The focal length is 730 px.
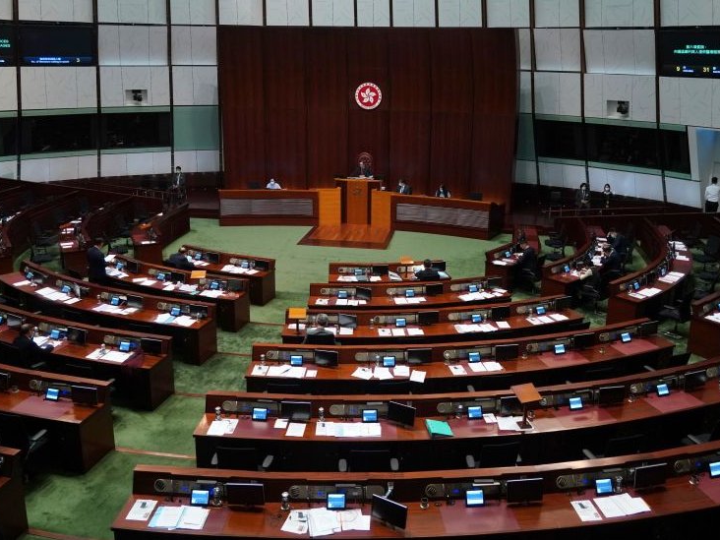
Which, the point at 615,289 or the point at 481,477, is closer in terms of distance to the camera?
the point at 481,477

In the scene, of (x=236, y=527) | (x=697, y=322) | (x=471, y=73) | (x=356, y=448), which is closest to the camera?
(x=236, y=527)

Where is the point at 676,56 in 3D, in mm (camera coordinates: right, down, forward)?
(7968, -5378, 18300)

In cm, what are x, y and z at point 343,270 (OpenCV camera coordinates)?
(-29, 2, 1333)

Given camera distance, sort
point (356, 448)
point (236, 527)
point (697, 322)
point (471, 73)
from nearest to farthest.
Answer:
point (236, 527), point (356, 448), point (697, 322), point (471, 73)

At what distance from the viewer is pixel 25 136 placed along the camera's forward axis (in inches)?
837

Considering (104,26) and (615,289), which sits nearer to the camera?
(615,289)

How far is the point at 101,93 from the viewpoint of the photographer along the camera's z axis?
21.7m

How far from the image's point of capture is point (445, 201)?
62.0 feet

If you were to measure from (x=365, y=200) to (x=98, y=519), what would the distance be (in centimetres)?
1336

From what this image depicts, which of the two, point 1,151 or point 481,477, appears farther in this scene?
point 1,151

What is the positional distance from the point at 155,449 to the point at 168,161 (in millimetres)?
15740

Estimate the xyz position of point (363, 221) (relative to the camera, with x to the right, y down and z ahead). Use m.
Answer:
(0.10, -1.30, 19.77)

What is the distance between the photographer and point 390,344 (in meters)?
9.84

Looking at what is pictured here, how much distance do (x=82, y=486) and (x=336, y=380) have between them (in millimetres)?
3001

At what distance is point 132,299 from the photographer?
11.5 m

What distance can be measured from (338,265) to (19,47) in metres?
12.9

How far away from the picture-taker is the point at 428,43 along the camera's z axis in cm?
2019

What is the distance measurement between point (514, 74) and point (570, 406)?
13.4 m

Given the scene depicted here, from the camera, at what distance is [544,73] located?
68.3 feet

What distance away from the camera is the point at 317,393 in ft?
29.1

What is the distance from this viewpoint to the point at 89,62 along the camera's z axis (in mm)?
21376

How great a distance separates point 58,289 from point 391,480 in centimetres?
800
